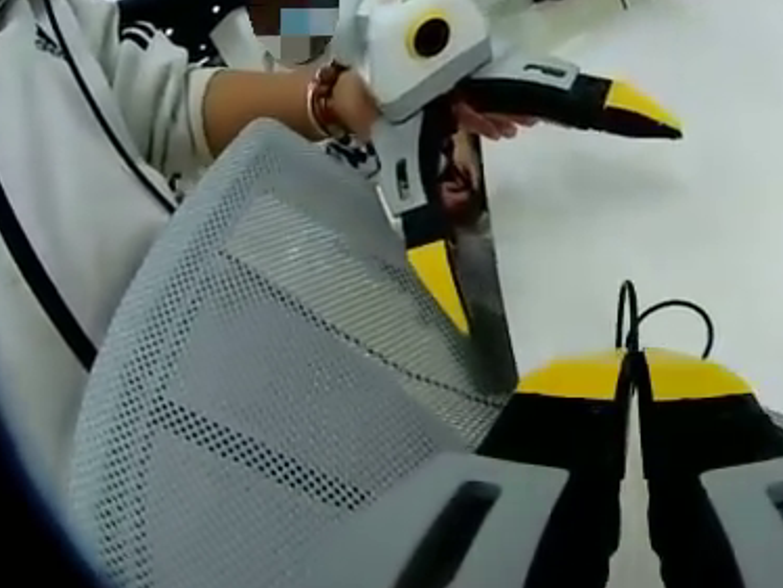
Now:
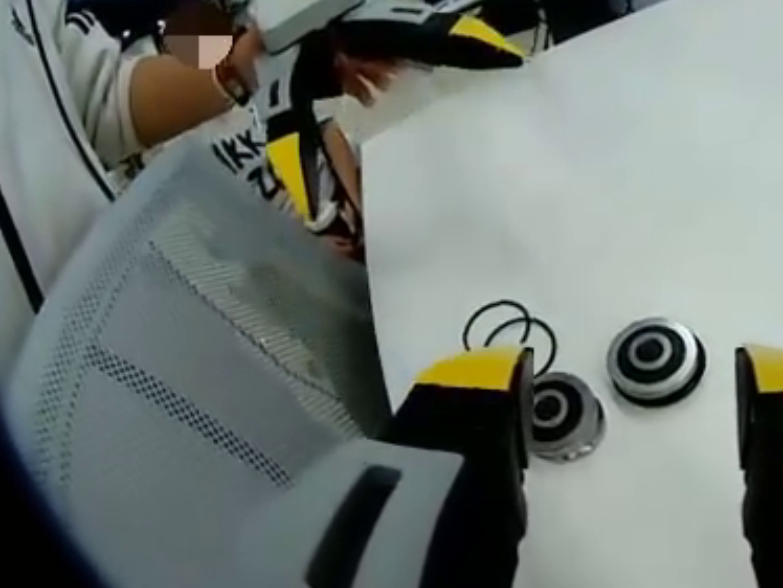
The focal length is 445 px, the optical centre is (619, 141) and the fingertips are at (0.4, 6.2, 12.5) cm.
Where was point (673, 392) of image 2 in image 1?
out of view
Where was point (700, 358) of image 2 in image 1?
out of view
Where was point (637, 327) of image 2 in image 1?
out of view
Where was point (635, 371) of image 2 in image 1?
out of view
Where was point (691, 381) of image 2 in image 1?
out of view
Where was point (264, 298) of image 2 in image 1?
[375, 295]
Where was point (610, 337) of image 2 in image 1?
out of view
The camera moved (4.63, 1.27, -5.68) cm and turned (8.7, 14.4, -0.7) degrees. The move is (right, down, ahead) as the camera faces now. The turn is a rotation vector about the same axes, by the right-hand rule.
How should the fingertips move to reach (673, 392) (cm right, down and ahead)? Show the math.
Match in image 1: out of view, so can't triangulate
Estimated depth ≈ 16.8 cm
Right of the camera ≈ 2.3 cm
Down from the camera ≈ 10.8 cm
From the fingertips = (right, down, depth) - fingertips = (2.3, 10.8, 16.8) - (0.4, 6.2, 12.5) = (1.9, 4.6, 4.3) cm
Between the fingers? no
